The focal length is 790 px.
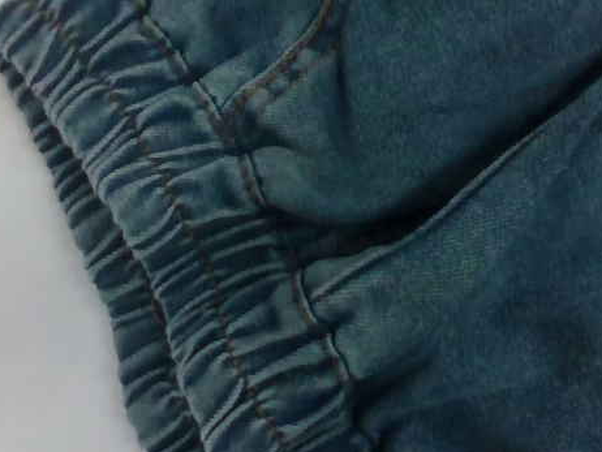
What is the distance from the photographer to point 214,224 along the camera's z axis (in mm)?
213

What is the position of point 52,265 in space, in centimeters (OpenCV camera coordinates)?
(-7.1, 1.1, 22.6)

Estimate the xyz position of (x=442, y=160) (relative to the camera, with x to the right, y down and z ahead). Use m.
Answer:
(0.039, -0.018, 0.220)

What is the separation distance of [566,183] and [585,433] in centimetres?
6.3

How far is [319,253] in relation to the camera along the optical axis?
0.717 feet

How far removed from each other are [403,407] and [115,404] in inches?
3.12

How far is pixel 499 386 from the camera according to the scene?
20.8 centimetres

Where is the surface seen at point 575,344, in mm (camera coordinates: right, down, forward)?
(70, 31, 208)

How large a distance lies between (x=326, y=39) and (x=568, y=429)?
123mm

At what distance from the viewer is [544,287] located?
8.33 inches

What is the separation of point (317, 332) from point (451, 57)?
0.280 ft

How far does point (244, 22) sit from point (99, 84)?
0.045 m

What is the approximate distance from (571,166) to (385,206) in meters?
0.048

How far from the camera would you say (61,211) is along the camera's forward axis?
22.9 centimetres

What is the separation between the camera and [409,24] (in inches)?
8.93

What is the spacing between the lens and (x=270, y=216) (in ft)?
0.709

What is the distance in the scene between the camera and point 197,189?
213 mm

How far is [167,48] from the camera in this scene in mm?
226
